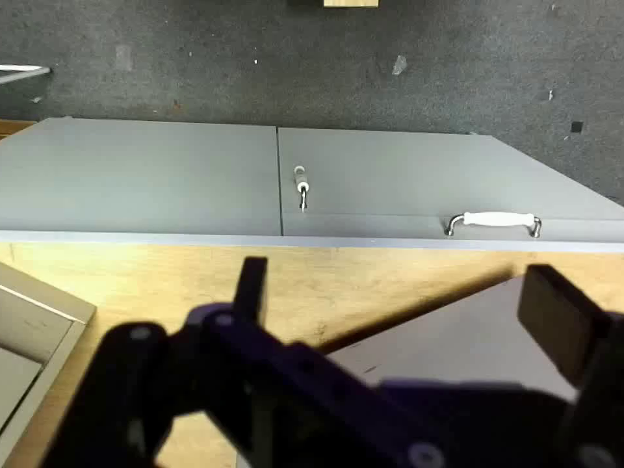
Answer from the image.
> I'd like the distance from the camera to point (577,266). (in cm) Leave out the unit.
71.1
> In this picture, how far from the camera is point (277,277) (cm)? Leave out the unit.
66.2
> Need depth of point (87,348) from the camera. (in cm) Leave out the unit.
68.4
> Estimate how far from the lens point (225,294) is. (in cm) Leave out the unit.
66.3
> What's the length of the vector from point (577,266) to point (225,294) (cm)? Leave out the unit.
51.3
